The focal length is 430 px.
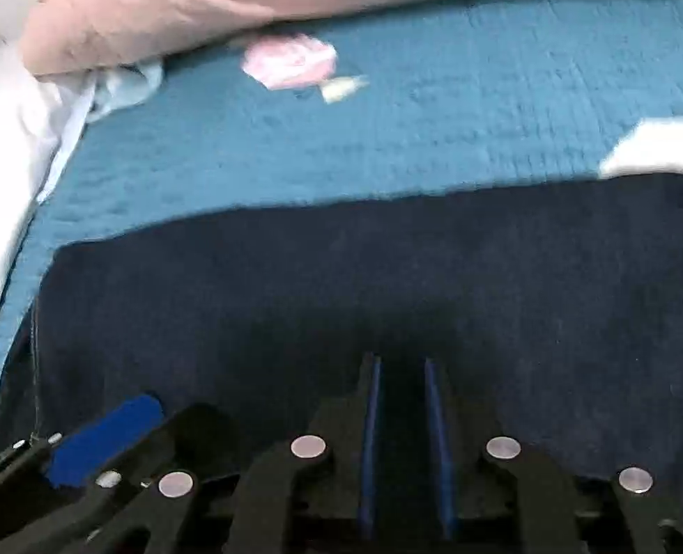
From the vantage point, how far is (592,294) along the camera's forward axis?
139 mm

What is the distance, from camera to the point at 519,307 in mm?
147

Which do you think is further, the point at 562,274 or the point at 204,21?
the point at 204,21

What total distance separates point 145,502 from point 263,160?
25.4 cm

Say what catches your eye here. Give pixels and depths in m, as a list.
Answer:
- dark navy denim garment [535, 279]: 0.149 m

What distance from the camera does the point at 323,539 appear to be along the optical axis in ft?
0.228

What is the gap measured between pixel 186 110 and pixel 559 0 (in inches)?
13.11

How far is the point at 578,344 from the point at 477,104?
171 mm

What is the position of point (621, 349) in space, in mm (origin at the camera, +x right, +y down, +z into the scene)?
(97, 26, 128)

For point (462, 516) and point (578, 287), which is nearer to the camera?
point (462, 516)

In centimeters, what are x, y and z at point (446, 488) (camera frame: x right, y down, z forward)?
(1.9, 4.0, 7.3)

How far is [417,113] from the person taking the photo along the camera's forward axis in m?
0.257

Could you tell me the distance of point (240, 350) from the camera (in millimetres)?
178

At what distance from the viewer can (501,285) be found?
0.152 metres

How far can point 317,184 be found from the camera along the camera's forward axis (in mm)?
261

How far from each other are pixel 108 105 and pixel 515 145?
0.445 meters

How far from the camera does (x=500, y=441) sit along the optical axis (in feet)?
0.262

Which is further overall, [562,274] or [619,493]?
[562,274]
